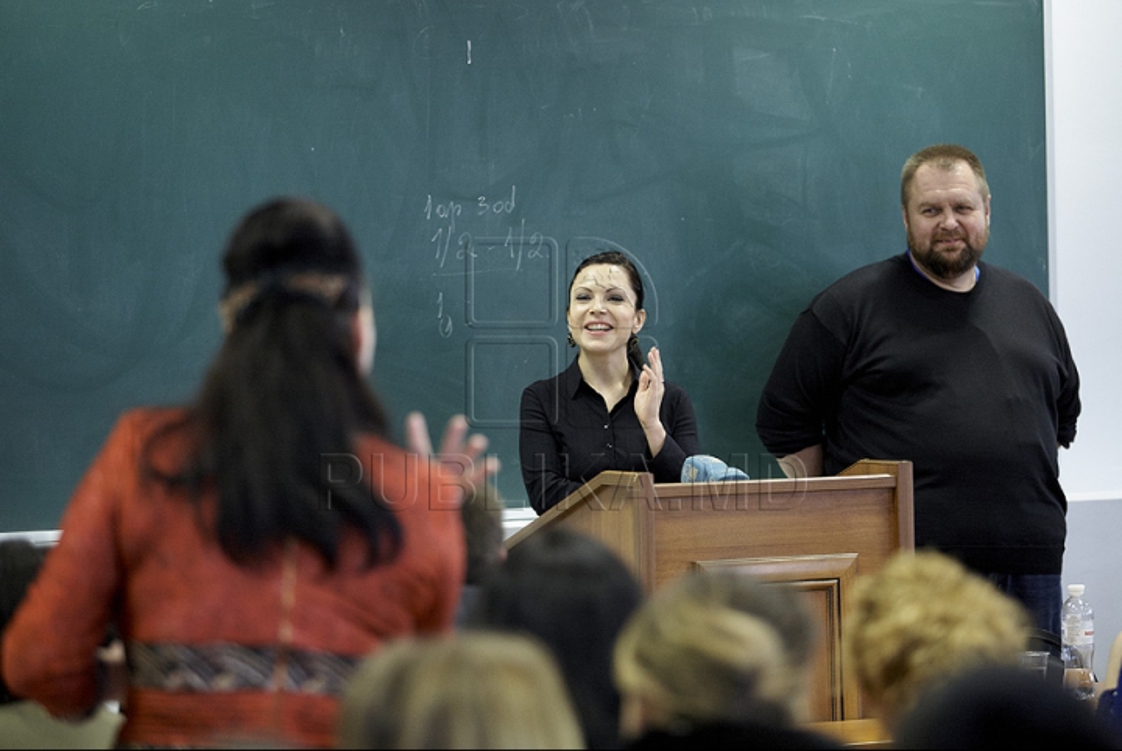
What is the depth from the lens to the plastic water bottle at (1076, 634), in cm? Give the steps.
Opposite edges: (1078, 584), (1080, 697)
Real size across the view: about 41.5 cm
Apparent size = sqrt((1080 - 1078)^2 + (697 - 584)^2) = 113 px
Focal length: about 2510 px
Depth = focal length * real size / apparent size = 2510 * 41.5 / 113 = 921.8 cm
